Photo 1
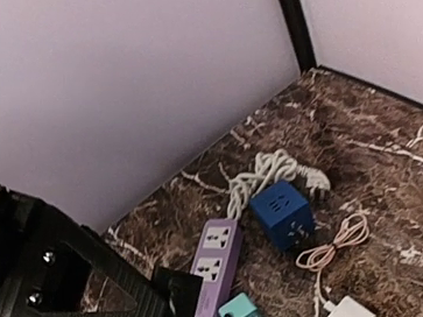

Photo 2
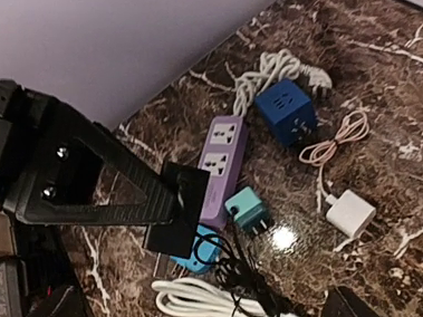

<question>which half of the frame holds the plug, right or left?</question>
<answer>right</answer>
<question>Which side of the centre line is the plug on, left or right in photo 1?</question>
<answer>right</answer>
